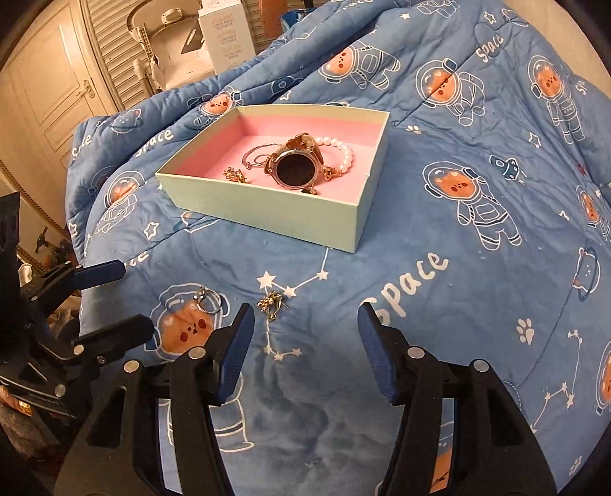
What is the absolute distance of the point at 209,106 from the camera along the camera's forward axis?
29.9 centimetres

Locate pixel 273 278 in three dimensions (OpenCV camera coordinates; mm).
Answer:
(-22, 23, 163)

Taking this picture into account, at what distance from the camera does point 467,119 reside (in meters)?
0.225

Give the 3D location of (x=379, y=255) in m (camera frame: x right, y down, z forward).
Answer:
(0.053, 0.007, 0.162)

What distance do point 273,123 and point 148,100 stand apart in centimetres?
22.9

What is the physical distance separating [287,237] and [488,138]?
0.296 meters

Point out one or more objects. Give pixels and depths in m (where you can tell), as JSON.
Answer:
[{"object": "gold earring", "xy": [272, 301], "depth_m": 0.151}, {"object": "pearl bracelet", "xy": [345, 151]}, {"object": "watch", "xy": [291, 168], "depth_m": 0.200}, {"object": "box", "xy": [267, 217], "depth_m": 0.175}]

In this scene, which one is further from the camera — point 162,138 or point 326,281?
point 162,138

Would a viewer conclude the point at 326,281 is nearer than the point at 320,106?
Yes

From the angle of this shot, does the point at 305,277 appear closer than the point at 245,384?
No

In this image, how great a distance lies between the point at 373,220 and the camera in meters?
0.181

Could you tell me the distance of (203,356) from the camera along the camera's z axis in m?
0.073

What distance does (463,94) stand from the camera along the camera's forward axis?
0.209 metres

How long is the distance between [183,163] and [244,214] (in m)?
0.114

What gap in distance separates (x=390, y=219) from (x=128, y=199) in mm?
308

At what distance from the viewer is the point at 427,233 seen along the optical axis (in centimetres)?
16.5

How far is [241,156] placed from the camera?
268 mm

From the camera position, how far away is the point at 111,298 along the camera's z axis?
0.530 feet
